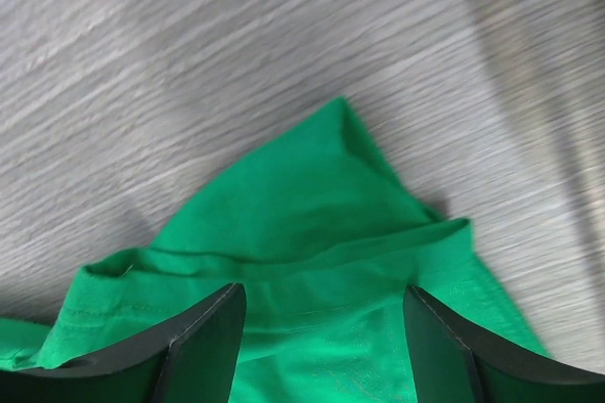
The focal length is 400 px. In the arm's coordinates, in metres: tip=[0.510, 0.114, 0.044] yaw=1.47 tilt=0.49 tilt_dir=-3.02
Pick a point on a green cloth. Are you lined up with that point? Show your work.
Green cloth: at (310, 222)
Going straight down, the gripper lands at: (327, 273)
Error right in the picture ~ -0.007 m
Error up in the picture ~ 0.020 m
Picture right, in the arm's axes = (cos(yaw), sin(yaw)) = (cos(1.47), sin(1.47)) = (0.101, 0.995)
Picture up, in the arm's axes = (-sin(yaw), cos(yaw)) = (-0.995, 0.101)
Move = error right * picture right + error up * picture up = -0.007 * (0.101, 0.995) + 0.020 * (-0.995, 0.101) = (-0.021, -0.005) m
Goal = tip + move = (0.510, 0.114) + (-0.021, -0.005) = (0.489, 0.109) m
Length of the move = sqrt((-0.021)**2 + (-0.005)**2) = 0.022 m
Lined up (within 0.02 m)? 0.022 >= 0.02, so no
